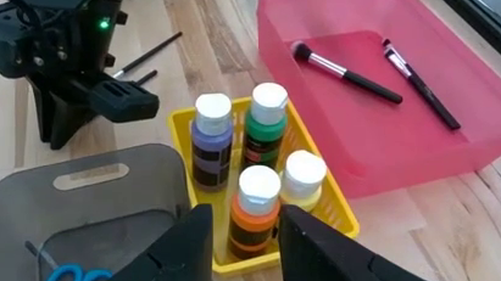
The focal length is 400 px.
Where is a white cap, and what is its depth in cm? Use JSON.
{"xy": [260, 180], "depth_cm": 25.7}
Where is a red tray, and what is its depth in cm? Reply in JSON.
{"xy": [389, 149], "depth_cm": 40.7}
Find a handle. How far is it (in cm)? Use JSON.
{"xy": [373, 88], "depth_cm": 44.6}
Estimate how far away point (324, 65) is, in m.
0.467
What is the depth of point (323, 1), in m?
0.484
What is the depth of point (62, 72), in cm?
34.3
